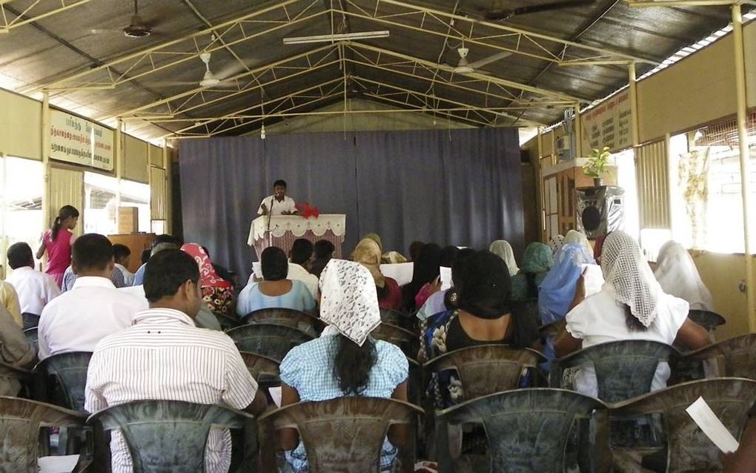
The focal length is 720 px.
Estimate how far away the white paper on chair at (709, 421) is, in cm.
152.2
